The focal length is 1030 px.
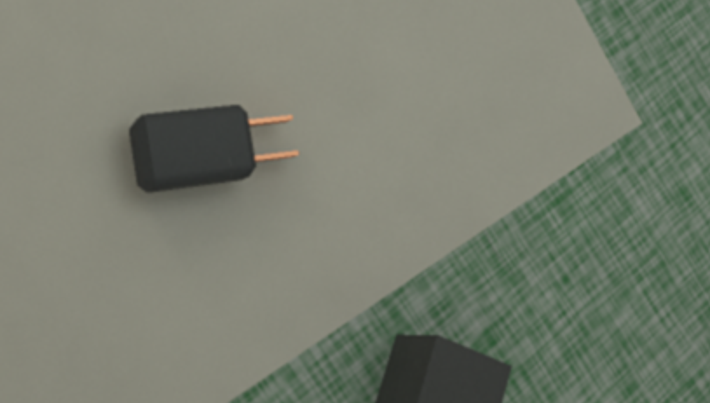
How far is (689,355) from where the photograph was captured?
1.422 feet

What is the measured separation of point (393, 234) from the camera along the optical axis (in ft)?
1.256

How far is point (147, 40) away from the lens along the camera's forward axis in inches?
13.84

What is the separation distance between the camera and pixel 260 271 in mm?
359

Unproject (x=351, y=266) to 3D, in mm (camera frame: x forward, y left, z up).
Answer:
(374, 2, -23)

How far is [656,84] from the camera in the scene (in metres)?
0.444

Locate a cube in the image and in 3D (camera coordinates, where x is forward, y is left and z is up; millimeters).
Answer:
(440,388), at (349, -28, -62)

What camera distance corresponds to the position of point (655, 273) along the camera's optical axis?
0.431m

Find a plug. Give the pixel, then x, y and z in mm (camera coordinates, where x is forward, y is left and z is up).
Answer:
(196, 147), at (337, 53, 18)

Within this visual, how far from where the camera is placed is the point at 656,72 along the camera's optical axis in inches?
17.52

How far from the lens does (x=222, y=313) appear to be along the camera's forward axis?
13.85 inches
